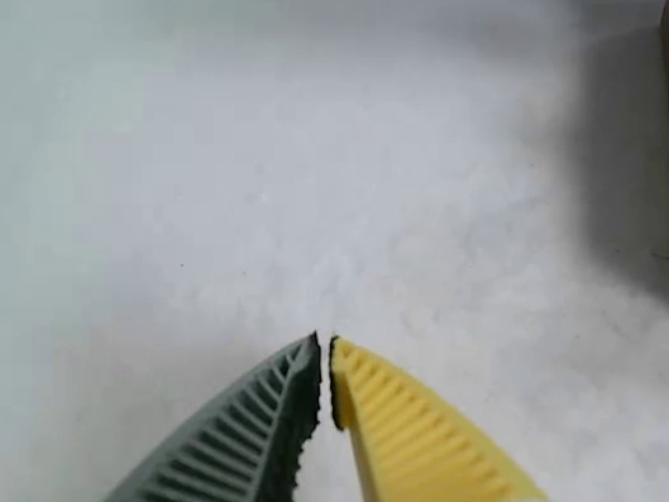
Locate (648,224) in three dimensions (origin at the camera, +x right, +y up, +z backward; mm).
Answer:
(108, 9, -194)

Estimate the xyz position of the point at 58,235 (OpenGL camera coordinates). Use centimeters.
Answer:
(-11.3, 0.6, -24.0)

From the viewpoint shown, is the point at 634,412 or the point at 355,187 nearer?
the point at 634,412

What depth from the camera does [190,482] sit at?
86 mm

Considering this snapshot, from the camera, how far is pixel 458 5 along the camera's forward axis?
266 millimetres

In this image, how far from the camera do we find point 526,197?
0.208 meters

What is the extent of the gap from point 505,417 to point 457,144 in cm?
10.8

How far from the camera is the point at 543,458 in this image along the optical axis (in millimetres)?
164

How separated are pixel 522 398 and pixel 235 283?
0.352 ft

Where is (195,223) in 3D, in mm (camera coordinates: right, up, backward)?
(-56, 11, -230)

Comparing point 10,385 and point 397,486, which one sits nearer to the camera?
point 397,486

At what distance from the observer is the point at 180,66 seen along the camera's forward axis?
0.280 metres

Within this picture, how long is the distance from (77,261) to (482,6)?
0.209 m

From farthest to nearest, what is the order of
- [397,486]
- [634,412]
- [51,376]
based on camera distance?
[51,376]
[634,412]
[397,486]

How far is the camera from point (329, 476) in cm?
17.2

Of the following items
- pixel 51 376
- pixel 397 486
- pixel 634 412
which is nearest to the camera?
pixel 397 486

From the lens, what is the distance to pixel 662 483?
155 millimetres

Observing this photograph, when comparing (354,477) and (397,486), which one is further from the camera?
(354,477)

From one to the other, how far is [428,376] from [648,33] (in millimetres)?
176

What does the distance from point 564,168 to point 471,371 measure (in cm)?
8.7

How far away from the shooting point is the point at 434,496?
84mm

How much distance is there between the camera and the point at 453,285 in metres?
0.197

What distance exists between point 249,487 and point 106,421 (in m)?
0.128
